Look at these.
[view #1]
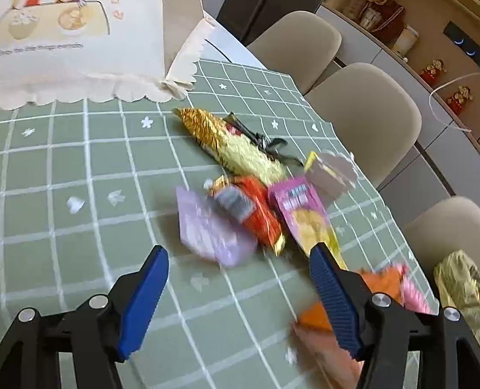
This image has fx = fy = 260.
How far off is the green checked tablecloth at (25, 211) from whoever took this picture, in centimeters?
I'd say 16.6 cm.
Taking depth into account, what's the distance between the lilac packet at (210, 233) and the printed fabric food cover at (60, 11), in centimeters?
Approximately 31.8 cm.
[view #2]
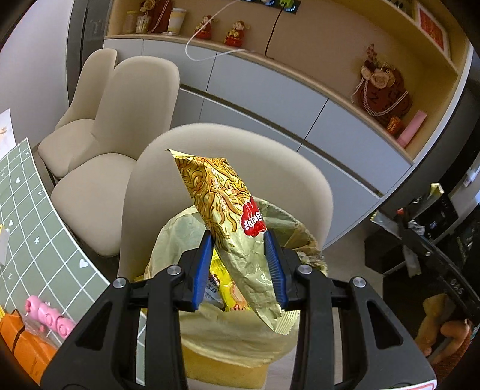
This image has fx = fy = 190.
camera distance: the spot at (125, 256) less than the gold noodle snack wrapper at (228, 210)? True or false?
false
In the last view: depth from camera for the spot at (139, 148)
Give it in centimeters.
68.0 cm from the camera.
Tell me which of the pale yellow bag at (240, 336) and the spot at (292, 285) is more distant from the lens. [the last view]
The pale yellow bag at (240, 336) lies farther out.
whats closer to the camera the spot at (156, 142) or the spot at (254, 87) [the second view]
The spot at (156, 142) is the nearer one.
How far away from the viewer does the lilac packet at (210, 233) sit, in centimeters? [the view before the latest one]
That's 23.2 cm.
